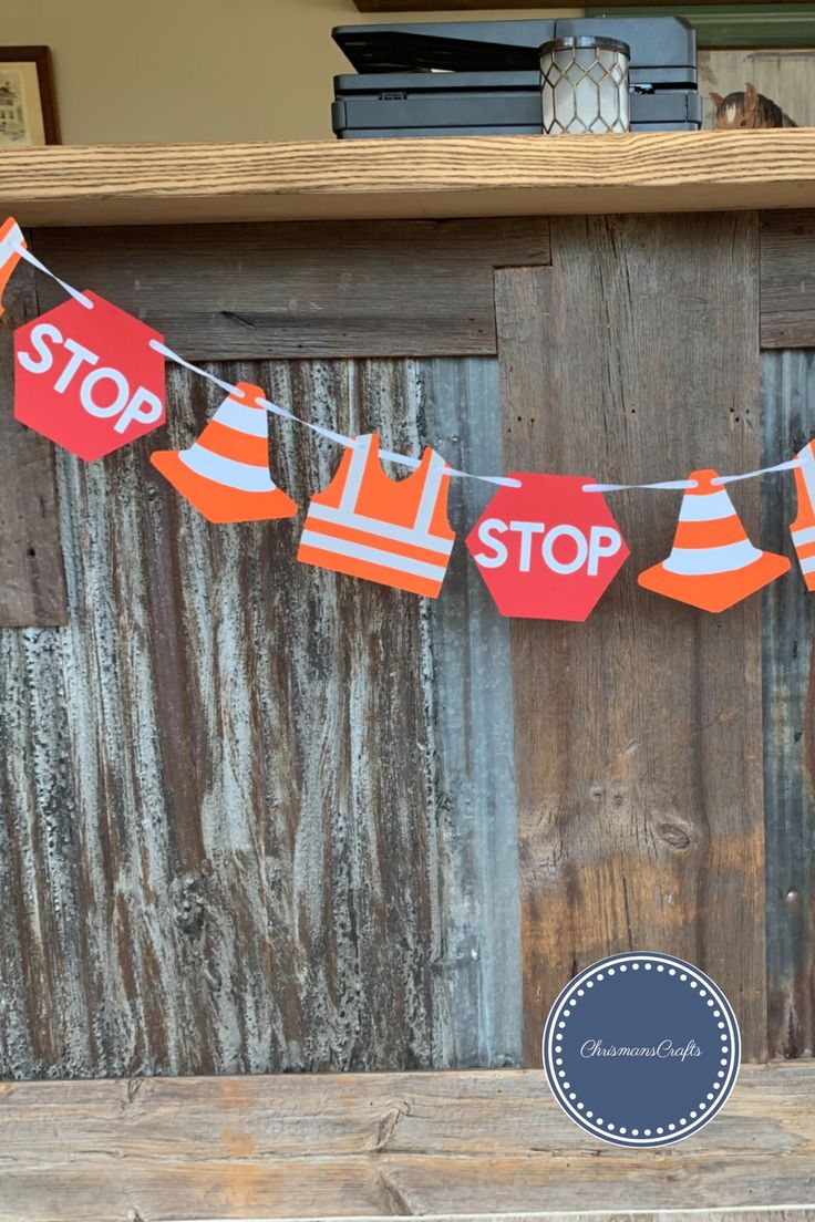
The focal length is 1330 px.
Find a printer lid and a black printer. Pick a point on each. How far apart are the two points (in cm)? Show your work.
Printer lid: pixel (506, 43), depth ≈ 139.7 cm
Black printer: pixel (499, 75), depth ≈ 137.9 cm
Offset in the image plane ≈ 4.3 cm
Depth offset = 139.7 - 137.9 = 1.8 cm
Straight-line distance = sqrt(offset in the image plane^2 + depth offset^2) = sqrt(4.3^2 + 1.8^2) = 4.7 cm
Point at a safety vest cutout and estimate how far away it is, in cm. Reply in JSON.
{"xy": [381, 521], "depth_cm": 142.0}
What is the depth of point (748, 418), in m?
1.471
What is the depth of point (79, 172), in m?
1.295
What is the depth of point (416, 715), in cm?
153.0
